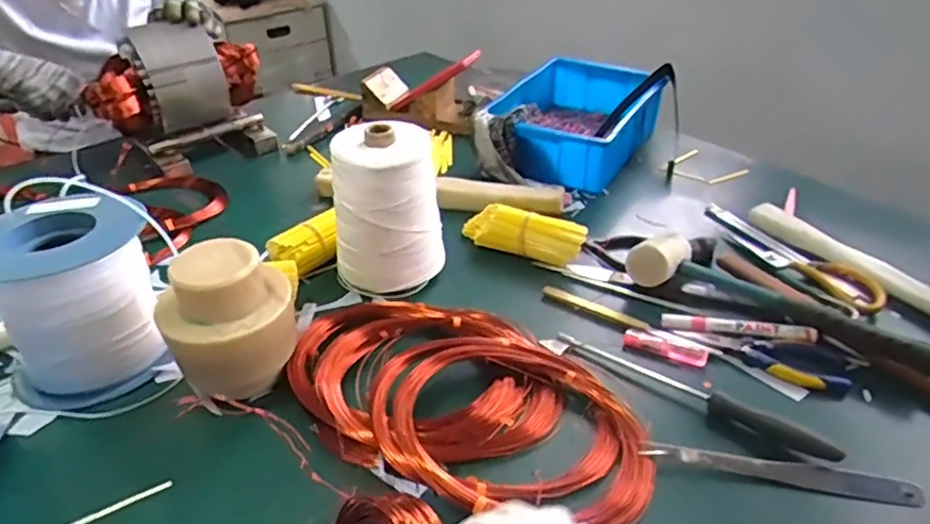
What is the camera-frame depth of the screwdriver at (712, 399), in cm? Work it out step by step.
Opposite edges: (558, 334), (843, 458)
Actual span across the view ≈ 27.6 cm
Apparent span = sqrt((843 - 558)^2 + (458 - 334)^2) = 311 px
Focal length ≈ 640 px
Distance from the camera = focal length * actual span / apparent span = 640 * 27.6 / 311 = 56.8 cm
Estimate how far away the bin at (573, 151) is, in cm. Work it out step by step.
Opposite edges: (485, 109), (659, 109)
Actual span across the view ≈ 26.5 cm
Apparent span = 659 - 485 = 174 px
Distance from the camera = focal length * actual span / apparent span = 640 * 26.5 / 174 = 97.5 cm
